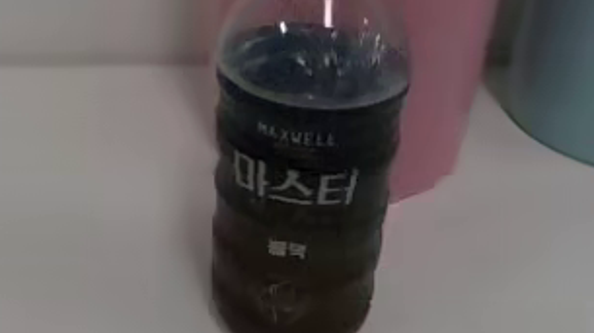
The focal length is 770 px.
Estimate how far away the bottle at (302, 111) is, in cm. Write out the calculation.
Physical size ~ 6.1 cm
Edge pixels: (219, 110), (399, 113)
Apparent size = sqrt((399 - 219)**2 + (113 - 110)**2) = 180 px
Depth = focal length * physical size / apparent size = 770 * 6.1 / 180 = 26.1 cm
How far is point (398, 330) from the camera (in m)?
0.332
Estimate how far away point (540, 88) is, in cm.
47.3
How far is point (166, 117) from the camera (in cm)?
47.6
